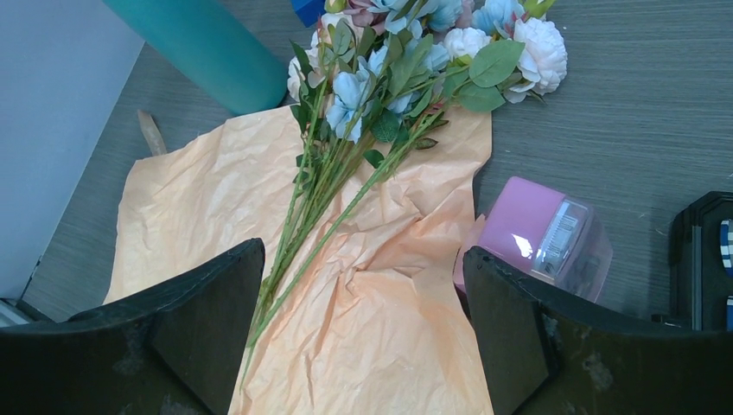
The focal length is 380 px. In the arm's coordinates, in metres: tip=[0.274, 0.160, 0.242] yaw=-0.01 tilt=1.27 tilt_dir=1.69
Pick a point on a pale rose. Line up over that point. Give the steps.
Pale rose: at (543, 60)
Going straight down, the gripper lands at: (444, 298)
Gap right in the picture: about 0.101 m
Gap up in the picture: about 0.209 m
Picture right, in the arm's axes = (cos(yaw), sin(yaw)) = (cos(-0.01), sin(-0.01)) = (1.000, -0.010)
Picture up, in the arm's axes = (-sin(yaw), cos(yaw)) = (0.010, 1.000)
Move = gap right * picture right + gap up * picture up = 0.101 * (1.000, -0.010) + 0.209 * (0.010, 1.000) = (0.103, 0.208) m
Target = tip + move = (0.274, 0.160) + (0.103, 0.208) = (0.377, 0.368) m
Length of the move = sqrt(0.103^2 + 0.208^2) = 0.232 m
Lined up already (within 0.02 m)? 0.232 >= 0.02, so no
